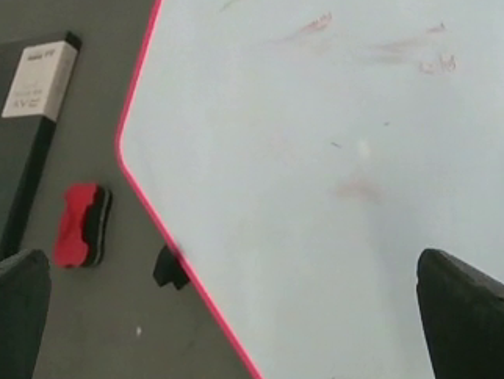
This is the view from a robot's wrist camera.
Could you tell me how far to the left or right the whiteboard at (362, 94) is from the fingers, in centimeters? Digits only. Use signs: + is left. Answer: -6.0
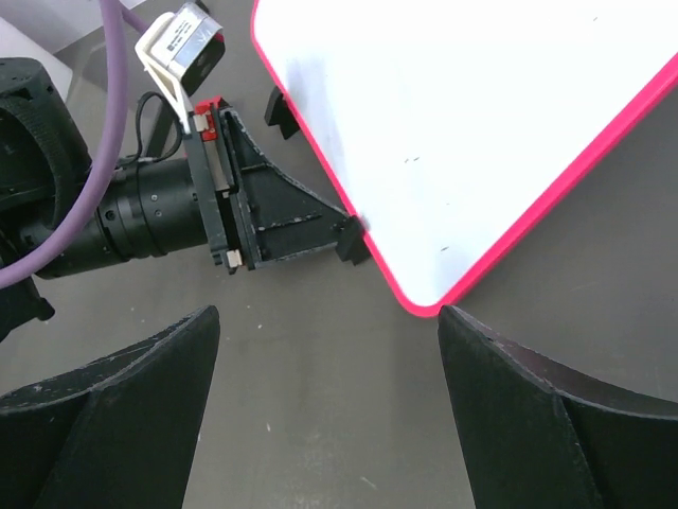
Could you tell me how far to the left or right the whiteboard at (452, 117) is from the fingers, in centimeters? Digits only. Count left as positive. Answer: -6.4
